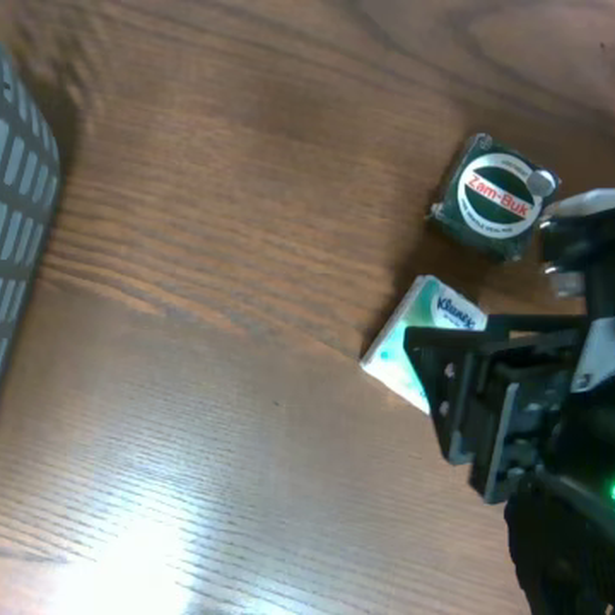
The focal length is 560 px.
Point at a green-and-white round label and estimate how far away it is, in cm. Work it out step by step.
Position in the image: (497, 202)
Edges: (486, 154), (510, 236)
Span in pixels = √((510 - 486)² + (236 - 154)²) = 85 px
Physical span ≈ 5.5 cm
Distance = focal length · physical span / span in pixels = 560 · 5.5 / 85 = 36.2 cm
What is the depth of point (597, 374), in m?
0.217
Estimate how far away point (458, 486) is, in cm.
37.5
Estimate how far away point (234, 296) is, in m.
0.383
